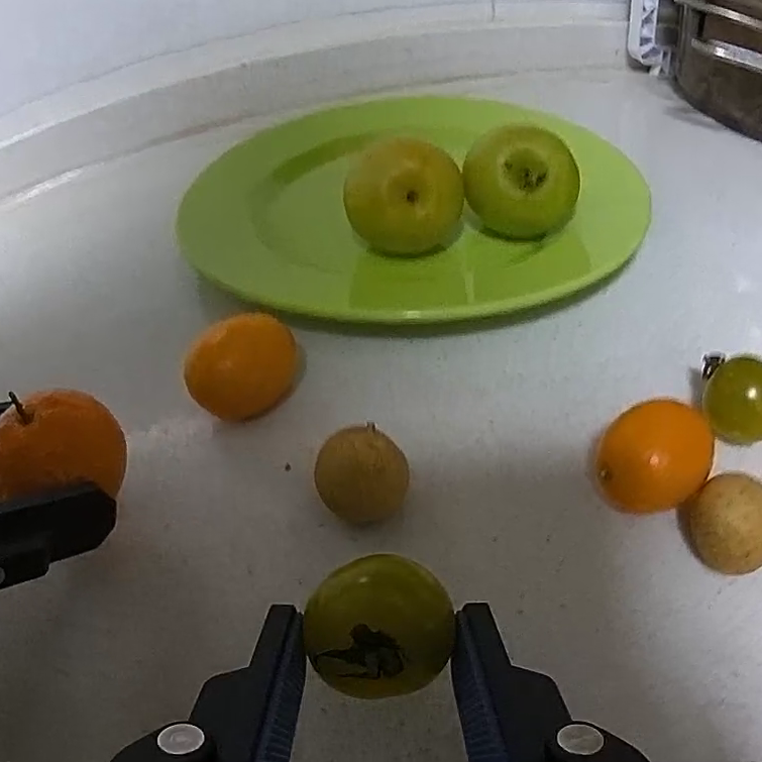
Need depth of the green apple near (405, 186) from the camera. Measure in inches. approx. 8.6 inches
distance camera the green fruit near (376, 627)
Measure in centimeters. approx. 10.9 centimeters
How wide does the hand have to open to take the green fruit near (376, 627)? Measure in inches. approx. 1.1 inches
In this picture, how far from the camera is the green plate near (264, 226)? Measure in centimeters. approx. 27.1 centimeters
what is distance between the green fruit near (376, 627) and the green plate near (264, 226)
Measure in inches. approx. 8.6 inches
